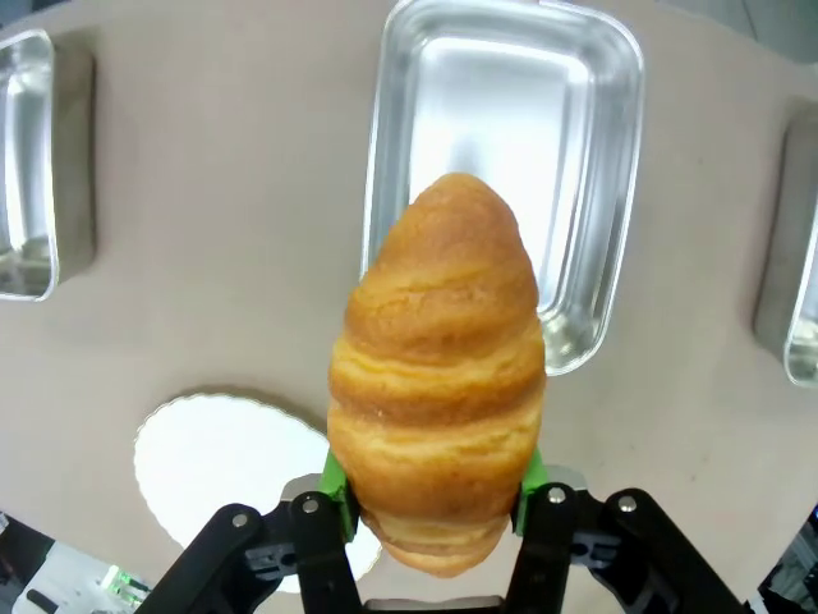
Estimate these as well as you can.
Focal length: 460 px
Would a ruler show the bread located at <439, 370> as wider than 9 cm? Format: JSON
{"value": false}
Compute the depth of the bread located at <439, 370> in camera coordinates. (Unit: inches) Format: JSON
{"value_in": 4.3}
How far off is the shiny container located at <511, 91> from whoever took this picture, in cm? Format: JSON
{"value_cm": 23.7}
